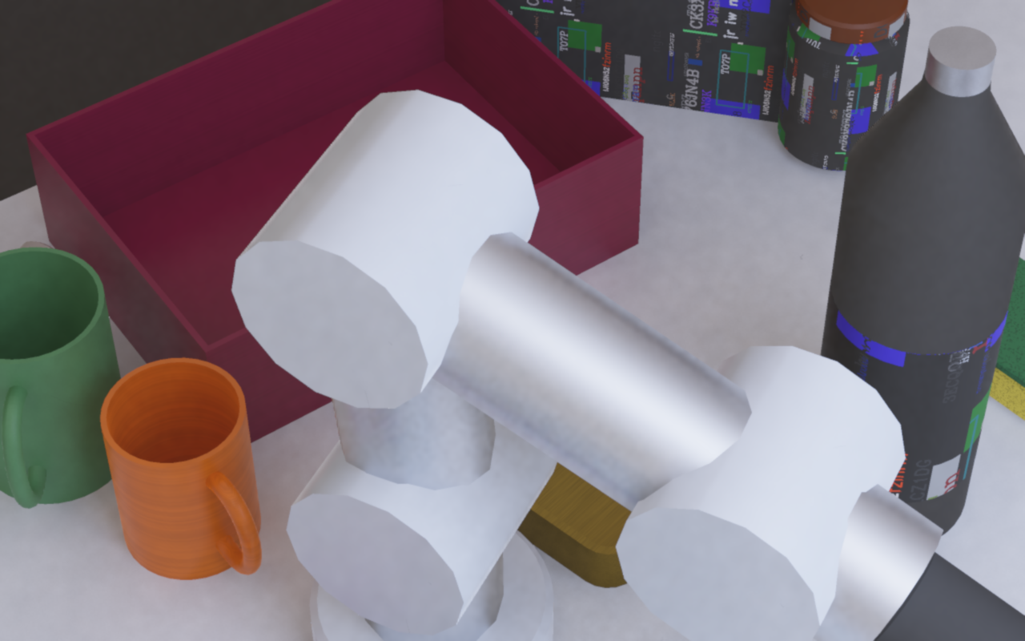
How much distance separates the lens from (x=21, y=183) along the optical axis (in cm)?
188.9

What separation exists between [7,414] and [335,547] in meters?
0.203

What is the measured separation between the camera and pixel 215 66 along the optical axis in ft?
4.539

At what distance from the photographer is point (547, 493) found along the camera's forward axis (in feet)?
4.129

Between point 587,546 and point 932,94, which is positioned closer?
point 932,94

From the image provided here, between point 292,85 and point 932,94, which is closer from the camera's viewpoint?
point 932,94

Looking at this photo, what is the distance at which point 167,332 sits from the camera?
1262mm

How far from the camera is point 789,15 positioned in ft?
4.590

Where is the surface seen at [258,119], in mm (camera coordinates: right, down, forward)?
(-157, -124, 1433)

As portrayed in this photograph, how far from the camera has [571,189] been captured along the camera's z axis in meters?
1.318

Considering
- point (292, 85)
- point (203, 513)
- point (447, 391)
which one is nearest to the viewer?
point (447, 391)

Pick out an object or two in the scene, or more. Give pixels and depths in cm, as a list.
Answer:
- bottle [930, 265]: 107.7 cm

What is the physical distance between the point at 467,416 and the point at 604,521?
0.226m

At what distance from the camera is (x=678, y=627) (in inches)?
40.33

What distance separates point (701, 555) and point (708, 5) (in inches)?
20.38

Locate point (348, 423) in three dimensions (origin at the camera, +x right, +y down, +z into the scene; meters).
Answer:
(-0.074, 0.046, 1.043)

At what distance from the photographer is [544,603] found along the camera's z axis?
3.838 feet

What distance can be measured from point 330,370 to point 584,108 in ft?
1.384
